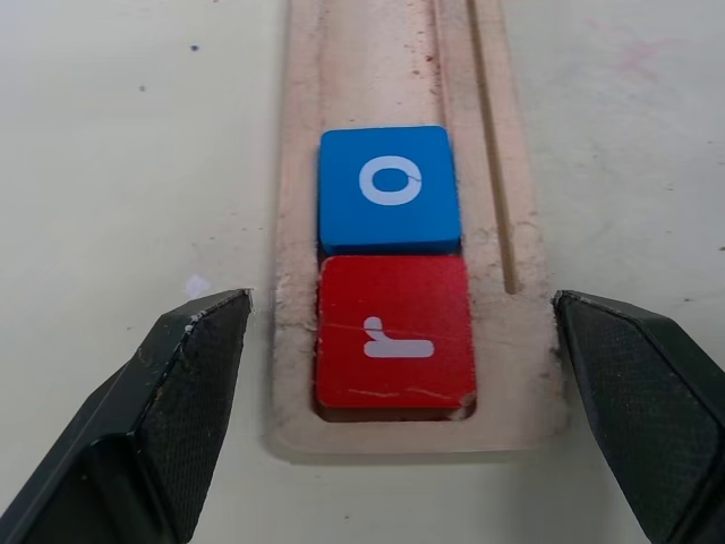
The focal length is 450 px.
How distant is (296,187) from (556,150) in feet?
0.224

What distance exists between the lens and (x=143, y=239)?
0.114m

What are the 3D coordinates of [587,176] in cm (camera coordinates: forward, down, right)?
(11.4, -2.5, 5.8)

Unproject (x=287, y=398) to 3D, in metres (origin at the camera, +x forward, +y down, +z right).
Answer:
(0.095, 0.026, -0.016)

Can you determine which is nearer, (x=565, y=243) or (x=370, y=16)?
(x=565, y=243)

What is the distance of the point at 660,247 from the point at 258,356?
10.0cm

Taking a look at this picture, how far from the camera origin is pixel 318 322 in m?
0.093

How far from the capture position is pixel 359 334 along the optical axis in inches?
3.56

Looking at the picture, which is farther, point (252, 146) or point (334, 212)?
point (252, 146)

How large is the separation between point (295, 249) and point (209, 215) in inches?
1.04

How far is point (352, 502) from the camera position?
0.090 m

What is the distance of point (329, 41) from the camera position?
0.424 ft

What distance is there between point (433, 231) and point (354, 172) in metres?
0.023

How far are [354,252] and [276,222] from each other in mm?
25

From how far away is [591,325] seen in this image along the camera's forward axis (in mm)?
84

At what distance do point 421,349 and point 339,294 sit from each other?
2.0cm

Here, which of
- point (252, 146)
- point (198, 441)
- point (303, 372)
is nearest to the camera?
point (198, 441)

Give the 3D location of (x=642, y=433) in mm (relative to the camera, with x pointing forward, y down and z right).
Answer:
(71, 25, 45)

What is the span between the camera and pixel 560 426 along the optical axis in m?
0.091

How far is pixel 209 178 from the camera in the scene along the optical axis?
0.388 feet

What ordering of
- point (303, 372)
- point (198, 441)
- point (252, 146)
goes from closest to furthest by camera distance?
point (198, 441) < point (303, 372) < point (252, 146)

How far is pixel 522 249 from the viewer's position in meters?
0.104

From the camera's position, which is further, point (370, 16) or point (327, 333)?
point (370, 16)
